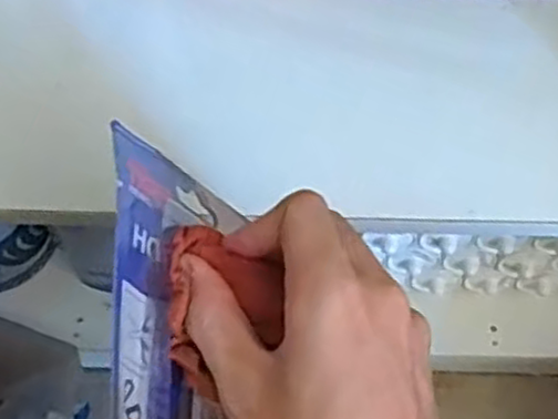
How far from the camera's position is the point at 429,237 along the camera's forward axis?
65.4 centimetres

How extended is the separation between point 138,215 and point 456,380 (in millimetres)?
537

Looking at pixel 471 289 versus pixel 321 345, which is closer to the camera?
pixel 321 345

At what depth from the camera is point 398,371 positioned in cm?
26.8

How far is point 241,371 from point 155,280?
59mm

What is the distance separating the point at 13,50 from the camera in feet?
1.93

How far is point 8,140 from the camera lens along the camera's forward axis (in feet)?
1.99

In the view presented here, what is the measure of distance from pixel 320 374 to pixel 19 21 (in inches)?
16.76

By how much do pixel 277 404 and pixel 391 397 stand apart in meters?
0.04

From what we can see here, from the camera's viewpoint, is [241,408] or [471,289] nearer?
[241,408]

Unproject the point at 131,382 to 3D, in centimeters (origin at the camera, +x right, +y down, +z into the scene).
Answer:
(-5.2, 6.2, 28.9)

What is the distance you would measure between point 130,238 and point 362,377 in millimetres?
107

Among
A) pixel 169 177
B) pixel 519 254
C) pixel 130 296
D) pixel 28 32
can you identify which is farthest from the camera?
pixel 519 254

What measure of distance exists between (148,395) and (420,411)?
0.10 meters

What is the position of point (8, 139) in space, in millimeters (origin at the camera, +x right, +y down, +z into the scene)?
(-202, -54, 605)

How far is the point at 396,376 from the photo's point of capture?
267mm

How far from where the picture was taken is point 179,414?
31.2 cm

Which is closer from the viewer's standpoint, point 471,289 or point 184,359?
point 184,359

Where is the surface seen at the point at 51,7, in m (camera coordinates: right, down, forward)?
(-0.166, -0.149, 0.583)

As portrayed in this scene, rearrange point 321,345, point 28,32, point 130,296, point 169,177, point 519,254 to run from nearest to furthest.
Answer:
1. point 321,345
2. point 130,296
3. point 169,177
4. point 28,32
5. point 519,254

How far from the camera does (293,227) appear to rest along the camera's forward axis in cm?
28.4

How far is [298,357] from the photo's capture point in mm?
264

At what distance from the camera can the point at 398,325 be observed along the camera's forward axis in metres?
0.28
